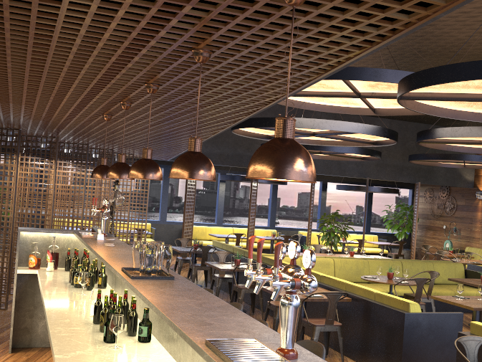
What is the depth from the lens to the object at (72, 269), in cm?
650.8
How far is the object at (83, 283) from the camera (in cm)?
587.1
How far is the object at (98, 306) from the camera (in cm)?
468.9
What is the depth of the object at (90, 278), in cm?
613.3
